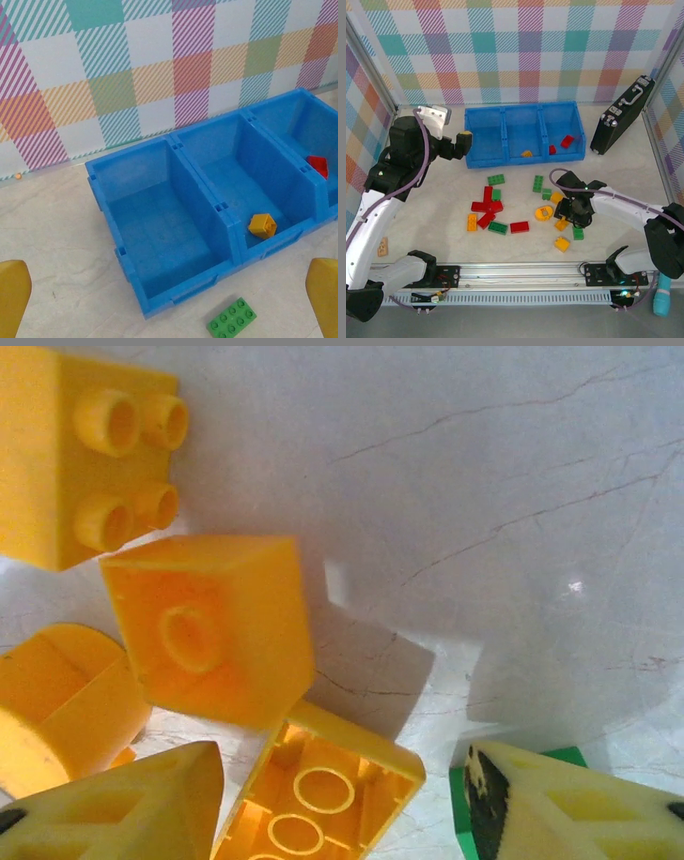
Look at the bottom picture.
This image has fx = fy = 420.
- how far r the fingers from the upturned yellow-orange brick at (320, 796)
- Close to 0.4 in.
